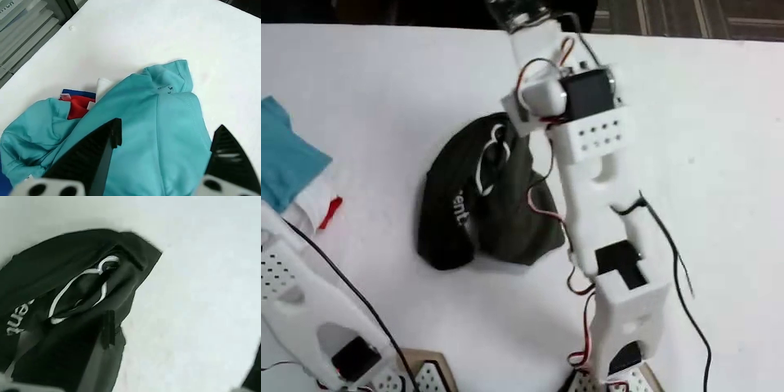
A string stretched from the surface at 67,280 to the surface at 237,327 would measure 0.222 m.
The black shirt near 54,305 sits 0.274 m from the camera.
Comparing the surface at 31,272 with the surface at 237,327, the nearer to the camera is the surface at 31,272.
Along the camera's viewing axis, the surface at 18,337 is 0.270 m out.
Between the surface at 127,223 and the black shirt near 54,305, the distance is 0.136 m.
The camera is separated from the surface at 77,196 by 0.297 m.
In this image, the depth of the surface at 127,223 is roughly 0.303 m.
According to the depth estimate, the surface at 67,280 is 0.274 m from the camera.
